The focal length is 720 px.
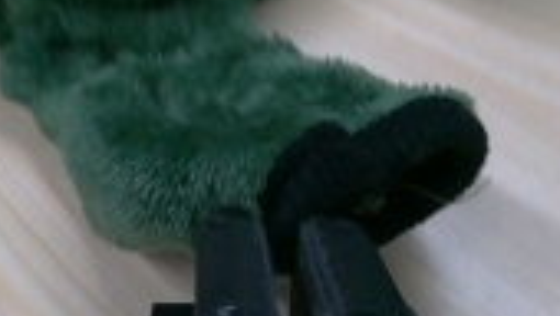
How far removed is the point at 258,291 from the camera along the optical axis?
0.078m

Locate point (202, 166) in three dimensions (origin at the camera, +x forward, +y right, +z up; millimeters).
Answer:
(117, -13, -1)

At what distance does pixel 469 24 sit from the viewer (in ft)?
0.633

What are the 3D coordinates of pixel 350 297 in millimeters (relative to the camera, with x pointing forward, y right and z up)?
(76, 7, -15)

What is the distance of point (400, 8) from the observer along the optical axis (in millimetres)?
199

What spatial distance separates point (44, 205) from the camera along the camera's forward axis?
0.171 meters

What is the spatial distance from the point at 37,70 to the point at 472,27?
110 millimetres

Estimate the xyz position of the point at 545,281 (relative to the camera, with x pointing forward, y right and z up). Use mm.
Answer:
(150, 53, -25)

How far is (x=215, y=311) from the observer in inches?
2.89

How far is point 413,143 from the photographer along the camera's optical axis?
0.107m

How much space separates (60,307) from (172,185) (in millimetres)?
57

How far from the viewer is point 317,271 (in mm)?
83

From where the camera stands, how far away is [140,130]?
13.4cm

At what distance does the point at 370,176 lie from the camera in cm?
10.5

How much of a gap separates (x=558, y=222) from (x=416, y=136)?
2.59 inches

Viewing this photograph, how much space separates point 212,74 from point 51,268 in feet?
0.194
